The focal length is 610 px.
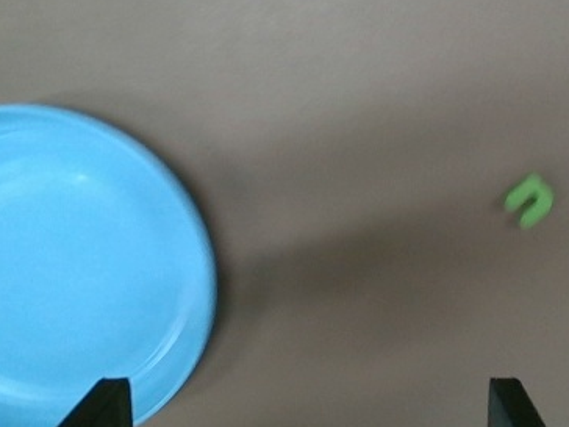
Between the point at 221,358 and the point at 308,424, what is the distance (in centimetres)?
6.9

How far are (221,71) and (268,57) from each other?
0.090 ft

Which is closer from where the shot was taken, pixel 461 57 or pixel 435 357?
pixel 461 57

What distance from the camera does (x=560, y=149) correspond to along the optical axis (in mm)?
338

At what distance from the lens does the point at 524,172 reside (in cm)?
34.3

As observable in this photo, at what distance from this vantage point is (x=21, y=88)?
1.146 feet

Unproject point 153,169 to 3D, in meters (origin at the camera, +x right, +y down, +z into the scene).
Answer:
(-0.070, -0.024, 0.337)

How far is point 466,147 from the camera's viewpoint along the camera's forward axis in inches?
13.43

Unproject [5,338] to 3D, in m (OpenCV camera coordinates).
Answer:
(-0.162, 0.072, 0.380)

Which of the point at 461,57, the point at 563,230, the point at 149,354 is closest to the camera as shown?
the point at 461,57

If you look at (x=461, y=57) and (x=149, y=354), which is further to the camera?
(x=149, y=354)

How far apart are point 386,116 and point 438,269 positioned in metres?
0.098

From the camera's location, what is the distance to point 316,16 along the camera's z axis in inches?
12.93

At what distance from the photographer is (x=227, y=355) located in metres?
0.382

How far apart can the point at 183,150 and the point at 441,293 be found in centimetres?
17.4

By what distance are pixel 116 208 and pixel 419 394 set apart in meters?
0.215

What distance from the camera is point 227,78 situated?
34.0cm

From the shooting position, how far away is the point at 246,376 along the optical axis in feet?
1.261

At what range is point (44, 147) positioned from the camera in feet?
1.141

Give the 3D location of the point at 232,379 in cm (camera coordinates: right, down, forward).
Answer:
(-3.1, 10.0, 38.5)

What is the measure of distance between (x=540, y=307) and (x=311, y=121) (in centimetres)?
18.0

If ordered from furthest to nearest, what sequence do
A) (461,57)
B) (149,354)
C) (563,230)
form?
(149,354), (563,230), (461,57)

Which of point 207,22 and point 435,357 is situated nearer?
point 207,22
